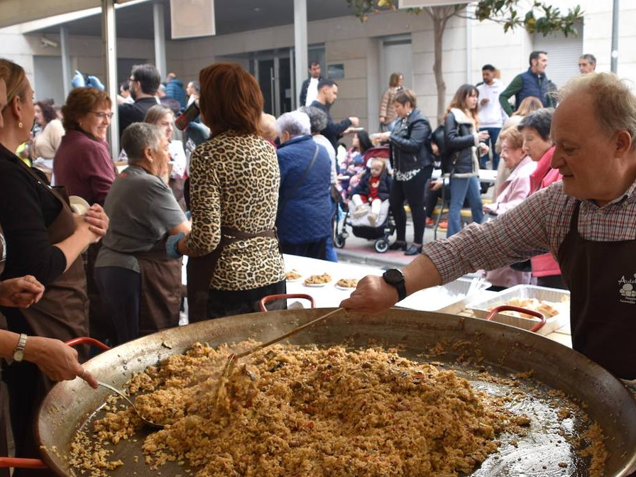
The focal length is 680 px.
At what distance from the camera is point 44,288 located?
7.45ft

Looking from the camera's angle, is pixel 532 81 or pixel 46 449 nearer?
pixel 46 449

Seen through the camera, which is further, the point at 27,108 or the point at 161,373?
the point at 27,108

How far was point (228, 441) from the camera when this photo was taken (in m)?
1.60

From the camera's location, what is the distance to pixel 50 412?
65.3 inches

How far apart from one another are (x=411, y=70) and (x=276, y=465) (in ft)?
43.4

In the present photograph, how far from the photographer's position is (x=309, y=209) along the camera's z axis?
5.13 m

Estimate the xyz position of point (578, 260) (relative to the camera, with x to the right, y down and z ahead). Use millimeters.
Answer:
(738, 62, 1949)

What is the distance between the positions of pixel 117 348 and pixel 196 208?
1.13m

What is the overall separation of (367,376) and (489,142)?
8.39 m

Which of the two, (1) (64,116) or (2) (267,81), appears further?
(2) (267,81)

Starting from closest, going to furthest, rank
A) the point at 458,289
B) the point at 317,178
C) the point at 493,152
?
the point at 458,289
the point at 317,178
the point at 493,152

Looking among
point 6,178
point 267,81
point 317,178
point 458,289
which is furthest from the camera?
point 267,81

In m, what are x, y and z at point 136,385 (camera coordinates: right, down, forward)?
(-0.52, 0.42, 1.93)

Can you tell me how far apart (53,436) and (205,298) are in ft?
5.28

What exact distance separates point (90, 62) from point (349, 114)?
6457 mm

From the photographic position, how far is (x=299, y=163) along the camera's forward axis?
5.01 meters

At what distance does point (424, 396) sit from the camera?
178cm

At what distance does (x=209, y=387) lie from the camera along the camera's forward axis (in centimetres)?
180

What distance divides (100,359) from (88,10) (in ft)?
13.2

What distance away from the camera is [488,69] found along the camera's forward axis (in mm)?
8917

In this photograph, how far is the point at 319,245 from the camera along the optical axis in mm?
5386

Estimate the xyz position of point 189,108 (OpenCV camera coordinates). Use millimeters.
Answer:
(-878, -886, 4640)
